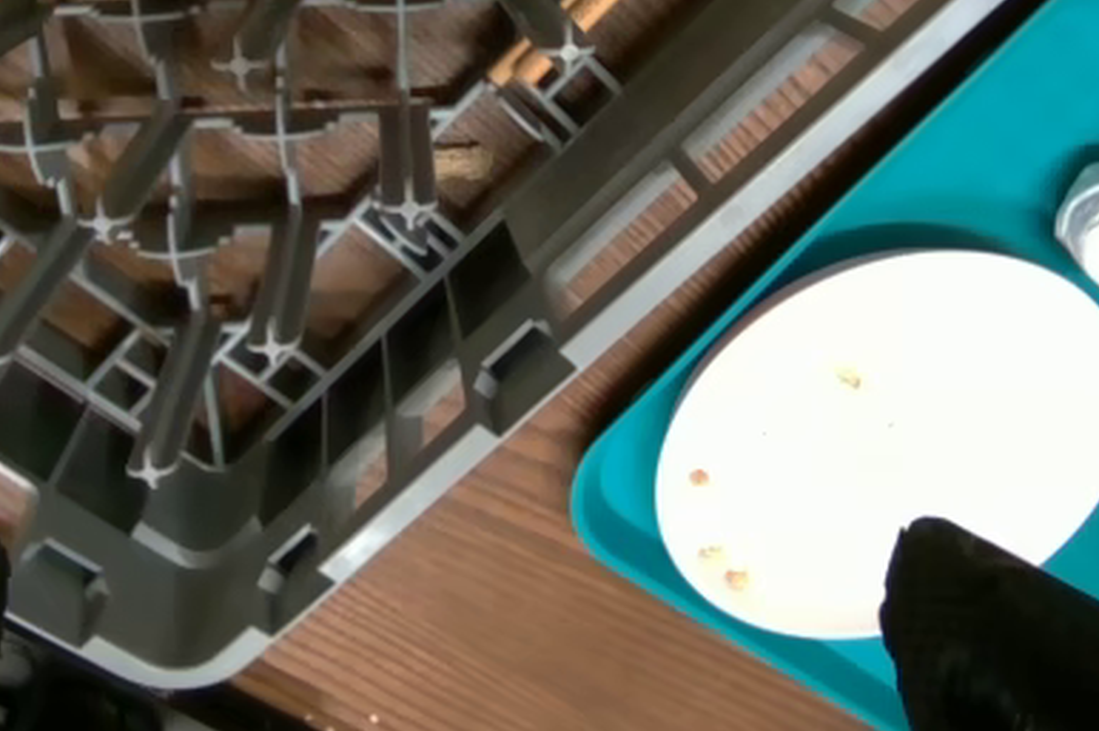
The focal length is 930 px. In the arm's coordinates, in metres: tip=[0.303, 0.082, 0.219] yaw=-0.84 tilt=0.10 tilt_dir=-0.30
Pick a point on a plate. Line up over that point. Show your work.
Plate: at (912, 396)
Where the gripper would land: (393, 64)
Error right in the picture ≈ 0.204 m
Error up in the picture ≈ -0.135 m
Picture right, in the arm's axes = (cos(yaw), sin(yaw)) = (cos(-0.84), sin(-0.84)) = (0.667, -0.745)
Picture up, in the arm's axes = (-sin(yaw), cos(yaw)) = (0.745, 0.667)
Move = error right · picture right + error up · picture up = 0.204 · (0.667, -0.745) + (-0.135) · (0.745, 0.667) = (0.035, -0.242) m
Goal = tip + move = (0.303, 0.082) + (0.035, -0.242) = (0.338, -0.160) m
Length of the move = √(0.035² + (-0.242)²) = 0.245 m
Lined up before moving (within 0.02 m)? 0.245 ≥ 0.02, so no
